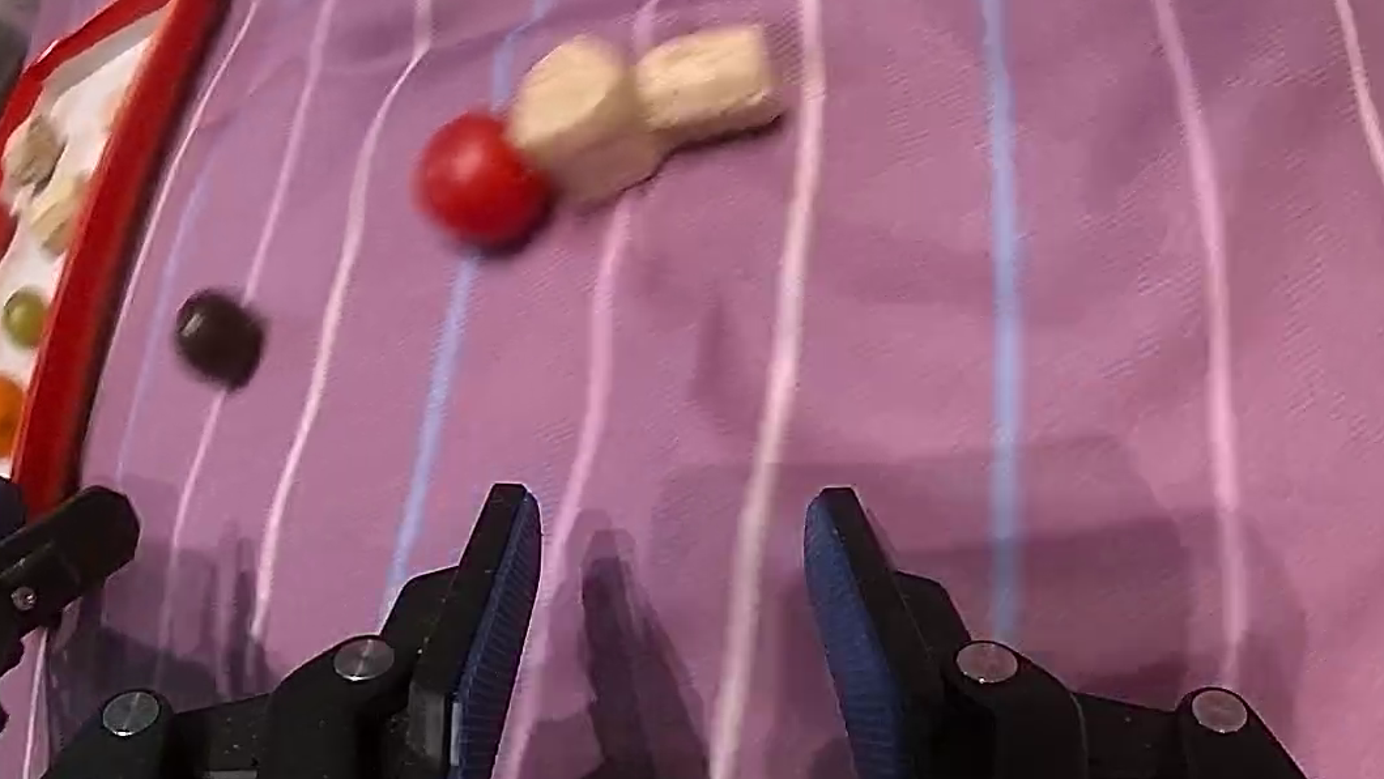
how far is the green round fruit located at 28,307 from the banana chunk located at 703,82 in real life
29.8 cm
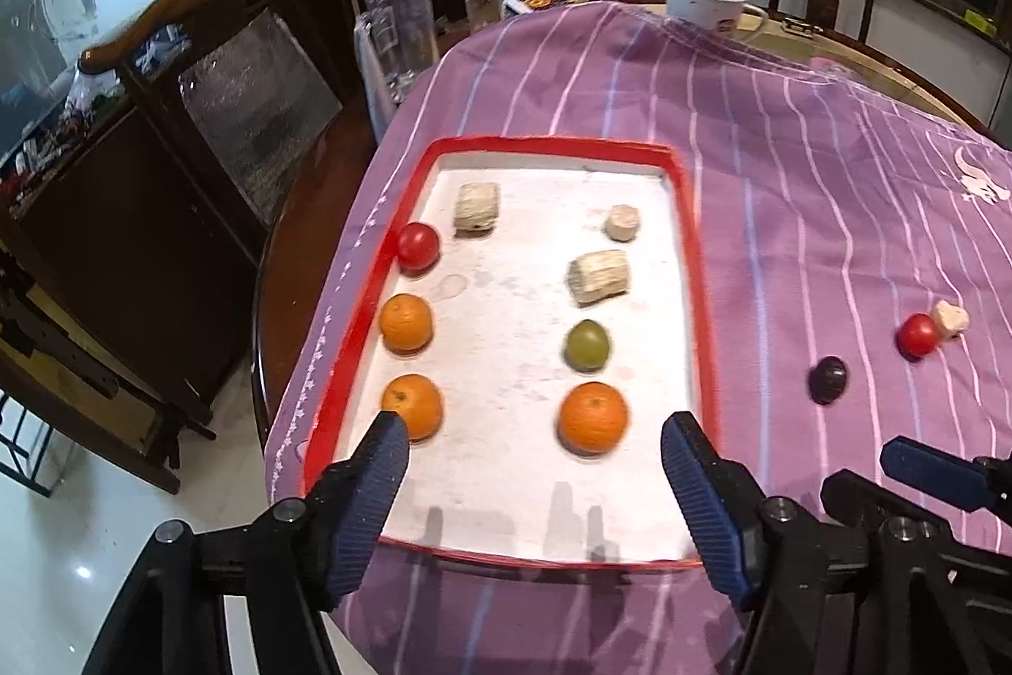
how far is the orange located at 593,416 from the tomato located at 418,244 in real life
16.2 cm
